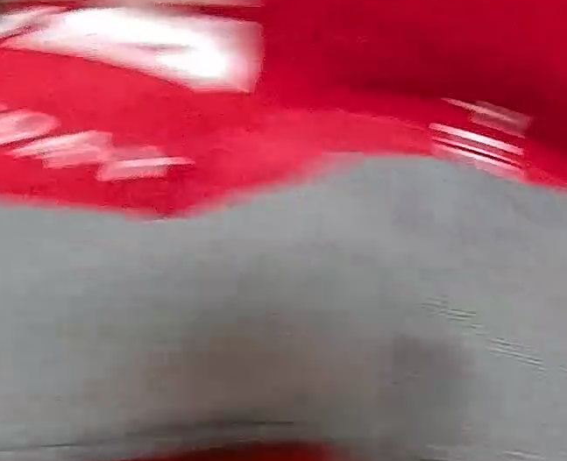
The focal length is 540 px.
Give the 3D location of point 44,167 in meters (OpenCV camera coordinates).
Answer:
(-0.117, -0.035, 0.251)

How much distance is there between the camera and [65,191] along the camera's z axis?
24.3 centimetres

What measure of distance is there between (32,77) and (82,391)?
23.8 centimetres

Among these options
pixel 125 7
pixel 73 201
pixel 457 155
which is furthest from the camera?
pixel 125 7

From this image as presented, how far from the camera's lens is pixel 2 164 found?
0.245 m

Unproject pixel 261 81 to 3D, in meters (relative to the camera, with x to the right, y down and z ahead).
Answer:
(-0.014, -0.109, 0.382)

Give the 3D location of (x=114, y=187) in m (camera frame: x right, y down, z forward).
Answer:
(-0.082, -0.022, 0.256)

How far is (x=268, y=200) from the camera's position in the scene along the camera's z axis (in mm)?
244

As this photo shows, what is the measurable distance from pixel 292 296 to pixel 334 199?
61 millimetres

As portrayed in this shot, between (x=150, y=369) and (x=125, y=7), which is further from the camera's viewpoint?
(x=125, y=7)

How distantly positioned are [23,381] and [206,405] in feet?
0.206

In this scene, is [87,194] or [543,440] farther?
[87,194]

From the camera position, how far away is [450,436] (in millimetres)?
150

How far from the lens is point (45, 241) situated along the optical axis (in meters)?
0.213

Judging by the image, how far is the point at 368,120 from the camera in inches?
13.56

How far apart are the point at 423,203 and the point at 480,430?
0.112 meters

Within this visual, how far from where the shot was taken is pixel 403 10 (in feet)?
0.990

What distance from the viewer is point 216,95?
14.17 inches

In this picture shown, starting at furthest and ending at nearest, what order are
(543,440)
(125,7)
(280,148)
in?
(125,7) > (280,148) > (543,440)

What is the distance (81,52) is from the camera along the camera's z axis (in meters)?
0.352

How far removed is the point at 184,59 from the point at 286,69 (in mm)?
74

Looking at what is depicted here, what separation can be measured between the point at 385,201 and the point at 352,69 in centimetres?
15.0
